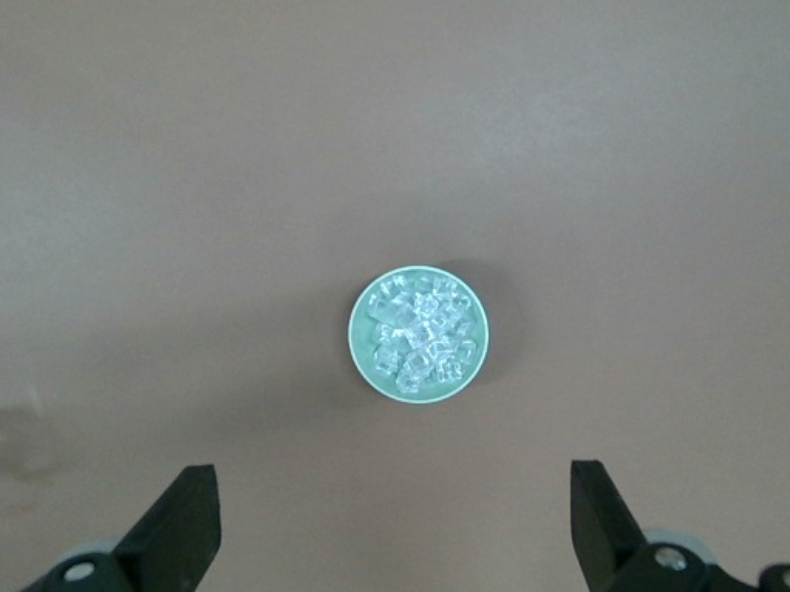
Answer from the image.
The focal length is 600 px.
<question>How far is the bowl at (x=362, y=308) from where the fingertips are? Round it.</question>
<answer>42cm.</answer>
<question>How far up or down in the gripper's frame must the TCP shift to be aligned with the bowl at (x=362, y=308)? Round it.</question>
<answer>Down by 4cm.</answer>
